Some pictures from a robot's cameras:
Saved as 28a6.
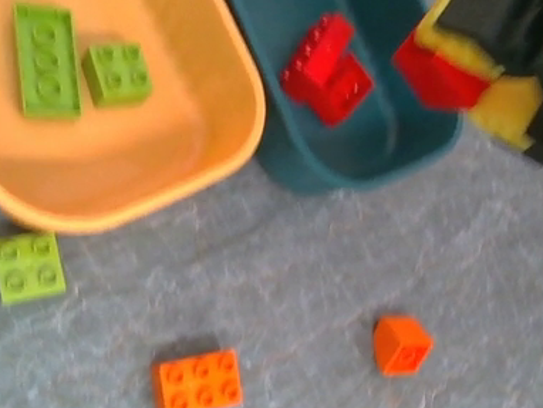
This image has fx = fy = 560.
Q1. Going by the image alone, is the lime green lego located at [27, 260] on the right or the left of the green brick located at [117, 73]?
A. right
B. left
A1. B

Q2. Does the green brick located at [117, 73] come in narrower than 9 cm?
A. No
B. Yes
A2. B

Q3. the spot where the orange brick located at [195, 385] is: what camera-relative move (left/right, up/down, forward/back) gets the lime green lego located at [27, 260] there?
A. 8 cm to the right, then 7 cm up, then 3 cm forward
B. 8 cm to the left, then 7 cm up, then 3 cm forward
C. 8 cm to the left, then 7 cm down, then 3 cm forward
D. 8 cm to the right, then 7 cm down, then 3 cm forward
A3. D

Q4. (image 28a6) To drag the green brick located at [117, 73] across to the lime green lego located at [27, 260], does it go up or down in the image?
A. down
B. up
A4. A

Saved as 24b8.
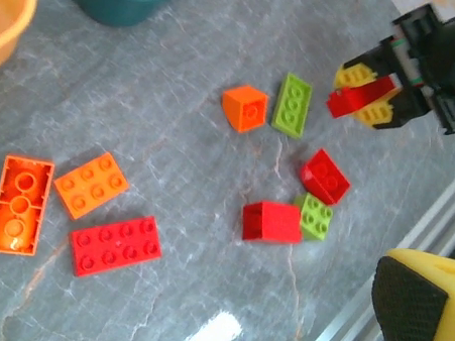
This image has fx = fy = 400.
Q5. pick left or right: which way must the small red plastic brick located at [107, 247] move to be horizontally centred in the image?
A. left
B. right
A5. B

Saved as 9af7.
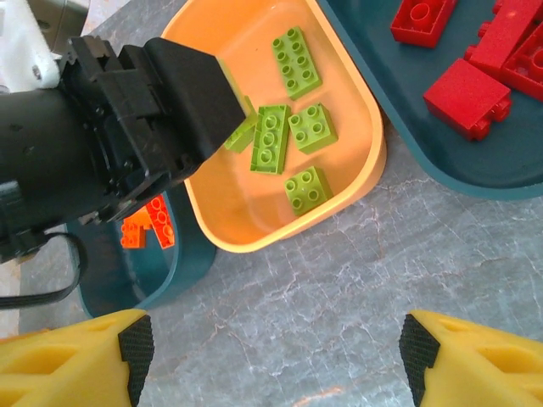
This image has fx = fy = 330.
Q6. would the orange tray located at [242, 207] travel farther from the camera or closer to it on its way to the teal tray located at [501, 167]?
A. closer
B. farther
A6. A

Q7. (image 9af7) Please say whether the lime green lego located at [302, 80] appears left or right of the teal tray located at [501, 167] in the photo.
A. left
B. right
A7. A

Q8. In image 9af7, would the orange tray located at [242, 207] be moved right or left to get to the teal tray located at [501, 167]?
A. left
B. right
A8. B

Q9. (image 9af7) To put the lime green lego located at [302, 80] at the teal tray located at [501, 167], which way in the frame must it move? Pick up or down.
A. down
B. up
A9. A

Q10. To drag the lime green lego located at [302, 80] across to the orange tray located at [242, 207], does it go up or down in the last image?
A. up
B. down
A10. B

